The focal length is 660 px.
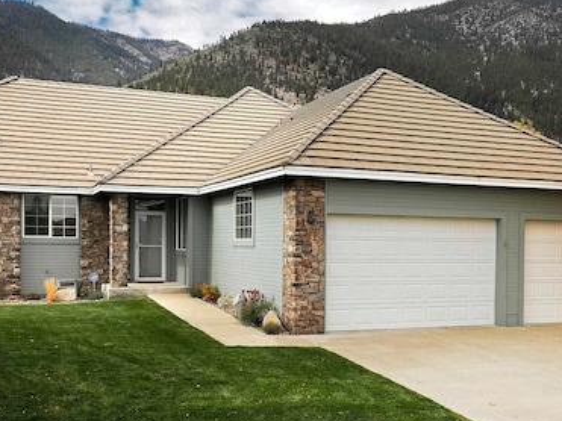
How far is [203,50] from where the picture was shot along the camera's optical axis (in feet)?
227

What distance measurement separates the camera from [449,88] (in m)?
65.6

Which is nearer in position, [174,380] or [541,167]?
[174,380]

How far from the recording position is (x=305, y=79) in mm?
65241

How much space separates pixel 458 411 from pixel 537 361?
3.43 m

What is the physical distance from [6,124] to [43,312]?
9119 millimetres

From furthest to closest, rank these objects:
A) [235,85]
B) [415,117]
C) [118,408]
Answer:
[235,85] → [415,117] → [118,408]

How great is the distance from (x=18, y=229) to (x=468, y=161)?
11775 mm

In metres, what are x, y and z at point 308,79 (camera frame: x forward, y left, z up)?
(65.23, -2.71, 12.86)

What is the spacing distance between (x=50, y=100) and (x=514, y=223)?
50.7 ft

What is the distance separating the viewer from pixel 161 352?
31.6ft

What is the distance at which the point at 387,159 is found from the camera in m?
12.6

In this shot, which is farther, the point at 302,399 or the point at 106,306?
the point at 106,306

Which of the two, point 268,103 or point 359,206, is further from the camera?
point 268,103

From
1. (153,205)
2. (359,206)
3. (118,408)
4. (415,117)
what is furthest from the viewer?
(153,205)

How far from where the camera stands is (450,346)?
35.9ft

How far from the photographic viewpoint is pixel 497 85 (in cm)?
6773

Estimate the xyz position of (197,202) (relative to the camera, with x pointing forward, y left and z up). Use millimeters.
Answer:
(17605, 2214, 215)

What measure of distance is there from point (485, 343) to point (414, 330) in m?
1.51

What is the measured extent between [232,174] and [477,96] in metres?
55.6

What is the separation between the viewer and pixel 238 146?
1947 centimetres

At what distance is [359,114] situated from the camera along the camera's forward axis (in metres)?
14.0

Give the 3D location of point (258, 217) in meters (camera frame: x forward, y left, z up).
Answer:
(13.87, 0.47, -0.15)
